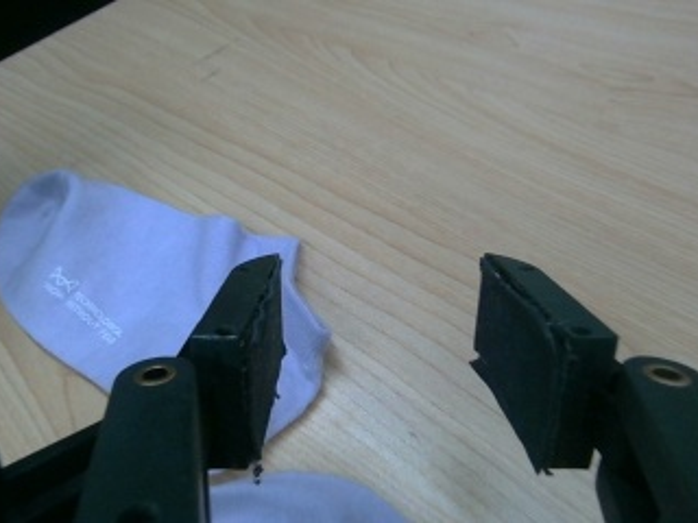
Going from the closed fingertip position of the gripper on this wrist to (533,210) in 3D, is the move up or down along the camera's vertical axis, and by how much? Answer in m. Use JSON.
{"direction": "up", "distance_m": 0.028}

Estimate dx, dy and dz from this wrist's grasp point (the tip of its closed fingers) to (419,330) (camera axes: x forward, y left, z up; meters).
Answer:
(0.060, -0.019, -0.018)

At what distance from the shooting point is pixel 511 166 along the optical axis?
21.6 centimetres

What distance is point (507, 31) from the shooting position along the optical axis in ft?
0.938

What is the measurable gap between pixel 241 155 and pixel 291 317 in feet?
0.364

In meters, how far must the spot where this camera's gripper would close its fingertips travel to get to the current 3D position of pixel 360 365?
0.062

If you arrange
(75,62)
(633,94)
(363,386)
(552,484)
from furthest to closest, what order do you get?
1. (75,62)
2. (633,94)
3. (363,386)
4. (552,484)

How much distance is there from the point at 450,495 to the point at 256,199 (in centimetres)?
15.0

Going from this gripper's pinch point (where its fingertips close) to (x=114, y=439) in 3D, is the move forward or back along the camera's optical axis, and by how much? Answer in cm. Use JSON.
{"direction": "back", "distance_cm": 5.7}

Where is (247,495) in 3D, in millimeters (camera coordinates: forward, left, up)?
(142, 31, -71)

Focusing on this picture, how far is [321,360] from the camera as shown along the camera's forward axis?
0.548ft

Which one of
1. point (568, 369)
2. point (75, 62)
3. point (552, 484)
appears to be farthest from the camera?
point (75, 62)

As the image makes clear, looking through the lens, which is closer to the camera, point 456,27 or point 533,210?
point 533,210

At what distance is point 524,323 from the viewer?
0.080 metres

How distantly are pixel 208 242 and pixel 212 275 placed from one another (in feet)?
0.050

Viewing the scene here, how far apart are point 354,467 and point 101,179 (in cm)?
19.9

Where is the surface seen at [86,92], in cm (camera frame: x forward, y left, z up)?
(30.5, 17.2, 11.0)

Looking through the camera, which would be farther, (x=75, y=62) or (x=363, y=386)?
(x=75, y=62)

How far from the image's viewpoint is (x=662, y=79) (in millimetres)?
241

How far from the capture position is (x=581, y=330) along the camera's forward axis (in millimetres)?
71

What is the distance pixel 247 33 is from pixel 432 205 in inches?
8.12

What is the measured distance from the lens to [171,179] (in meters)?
0.241

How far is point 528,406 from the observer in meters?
0.079

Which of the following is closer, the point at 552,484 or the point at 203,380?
the point at 203,380

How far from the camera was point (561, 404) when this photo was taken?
71 mm

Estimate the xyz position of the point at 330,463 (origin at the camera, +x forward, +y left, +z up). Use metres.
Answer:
(0.148, 0.006, -0.063)

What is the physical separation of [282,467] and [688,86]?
258mm
